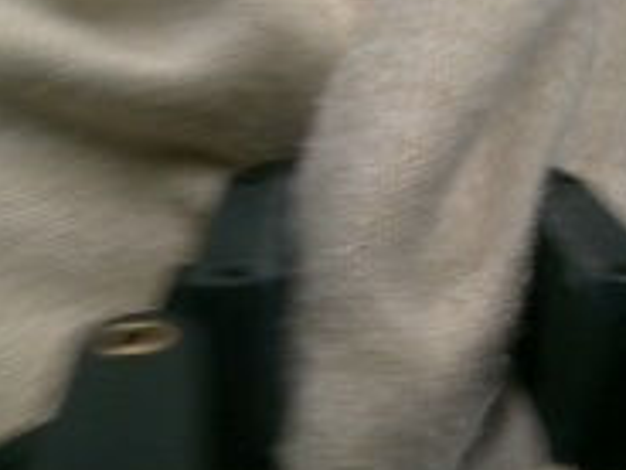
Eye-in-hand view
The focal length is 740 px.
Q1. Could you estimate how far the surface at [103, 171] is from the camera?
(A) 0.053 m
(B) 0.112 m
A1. (B) 0.112 m

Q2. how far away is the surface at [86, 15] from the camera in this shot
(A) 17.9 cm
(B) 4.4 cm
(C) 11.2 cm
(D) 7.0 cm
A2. (C) 11.2 cm

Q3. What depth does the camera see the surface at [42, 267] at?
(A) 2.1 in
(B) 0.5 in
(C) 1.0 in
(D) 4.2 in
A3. (D) 4.2 in

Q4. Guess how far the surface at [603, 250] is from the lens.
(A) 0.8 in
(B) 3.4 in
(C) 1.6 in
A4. (B) 3.4 in

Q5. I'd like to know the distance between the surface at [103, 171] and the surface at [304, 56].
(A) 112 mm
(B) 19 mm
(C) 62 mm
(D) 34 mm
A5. (D) 34 mm

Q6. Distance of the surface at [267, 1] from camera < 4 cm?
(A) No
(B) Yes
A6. (A) No

